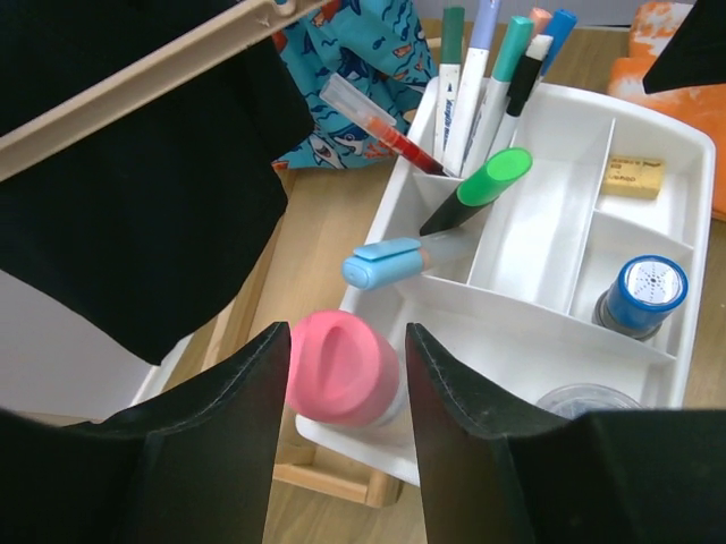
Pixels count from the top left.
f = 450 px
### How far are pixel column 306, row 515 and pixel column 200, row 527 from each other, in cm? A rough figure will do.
44 centimetres

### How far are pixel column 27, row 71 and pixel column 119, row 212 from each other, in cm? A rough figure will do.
7 centimetres

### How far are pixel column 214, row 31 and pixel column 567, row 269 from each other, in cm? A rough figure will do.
21 centimetres

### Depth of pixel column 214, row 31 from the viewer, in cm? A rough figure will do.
19 centimetres

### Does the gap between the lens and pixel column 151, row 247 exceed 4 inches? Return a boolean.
True

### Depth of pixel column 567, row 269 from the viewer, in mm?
251 millimetres

